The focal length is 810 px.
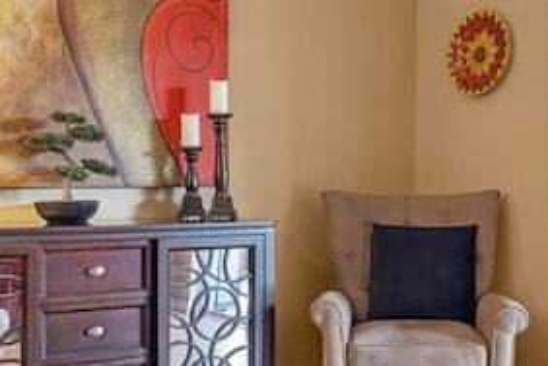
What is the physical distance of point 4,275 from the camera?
275 cm

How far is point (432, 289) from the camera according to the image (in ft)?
11.3

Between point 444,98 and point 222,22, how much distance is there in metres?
1.22

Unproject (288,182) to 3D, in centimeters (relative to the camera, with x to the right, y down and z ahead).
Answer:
(7, -1, 386)

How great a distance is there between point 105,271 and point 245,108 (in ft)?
3.74

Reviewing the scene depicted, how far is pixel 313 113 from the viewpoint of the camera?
3928 millimetres

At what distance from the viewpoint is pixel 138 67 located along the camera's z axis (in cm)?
340

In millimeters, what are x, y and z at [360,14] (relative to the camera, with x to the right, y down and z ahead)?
(433, -845, 4054)

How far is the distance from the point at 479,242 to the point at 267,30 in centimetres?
136

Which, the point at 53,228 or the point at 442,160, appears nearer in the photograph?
the point at 53,228

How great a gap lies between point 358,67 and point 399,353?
5.08 feet

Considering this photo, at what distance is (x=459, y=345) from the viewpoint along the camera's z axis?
309 centimetres

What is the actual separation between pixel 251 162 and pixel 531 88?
1297 mm

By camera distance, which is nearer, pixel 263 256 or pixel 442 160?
pixel 263 256

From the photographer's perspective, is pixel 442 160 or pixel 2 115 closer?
pixel 2 115

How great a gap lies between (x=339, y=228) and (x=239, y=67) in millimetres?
864

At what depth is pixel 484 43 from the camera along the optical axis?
381cm

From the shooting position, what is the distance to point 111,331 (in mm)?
2953

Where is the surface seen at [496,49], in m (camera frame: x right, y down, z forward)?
(1.03, -0.62, 3.75)

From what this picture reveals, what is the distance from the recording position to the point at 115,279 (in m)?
2.95

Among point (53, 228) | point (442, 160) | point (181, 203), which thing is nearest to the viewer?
point (53, 228)

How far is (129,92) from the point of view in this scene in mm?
3382

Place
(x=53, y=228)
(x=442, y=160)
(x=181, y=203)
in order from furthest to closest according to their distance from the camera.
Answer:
1. (x=442, y=160)
2. (x=181, y=203)
3. (x=53, y=228)
